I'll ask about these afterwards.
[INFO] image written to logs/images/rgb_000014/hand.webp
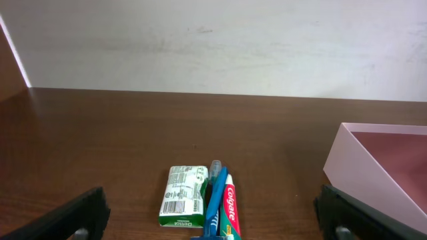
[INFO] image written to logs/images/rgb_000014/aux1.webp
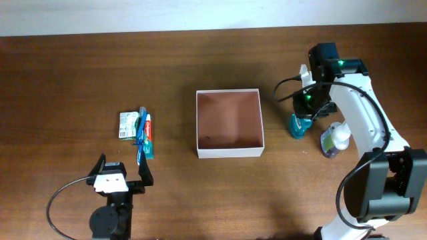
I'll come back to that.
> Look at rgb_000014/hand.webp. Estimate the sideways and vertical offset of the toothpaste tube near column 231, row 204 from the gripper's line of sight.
0.021 m to the right, then 0.142 m down
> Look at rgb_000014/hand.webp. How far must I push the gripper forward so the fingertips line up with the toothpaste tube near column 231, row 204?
about 0.127 m
